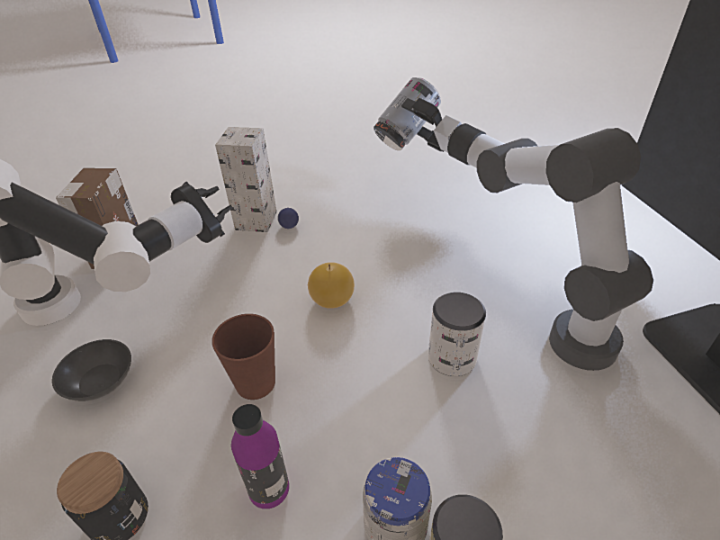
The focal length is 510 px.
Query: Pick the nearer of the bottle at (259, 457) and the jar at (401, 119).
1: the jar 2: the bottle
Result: 2
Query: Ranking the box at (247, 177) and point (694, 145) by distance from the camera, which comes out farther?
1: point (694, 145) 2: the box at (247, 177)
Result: 2
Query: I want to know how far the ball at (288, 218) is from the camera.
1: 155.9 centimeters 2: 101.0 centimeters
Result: 2
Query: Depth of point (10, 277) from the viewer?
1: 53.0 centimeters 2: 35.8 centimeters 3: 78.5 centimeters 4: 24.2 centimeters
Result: 3
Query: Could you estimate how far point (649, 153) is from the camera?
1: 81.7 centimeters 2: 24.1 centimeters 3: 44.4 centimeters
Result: 1
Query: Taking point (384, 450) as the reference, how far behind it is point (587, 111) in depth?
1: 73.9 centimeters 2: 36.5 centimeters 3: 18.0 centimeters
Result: 1
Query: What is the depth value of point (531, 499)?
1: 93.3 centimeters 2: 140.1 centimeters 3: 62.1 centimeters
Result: 3
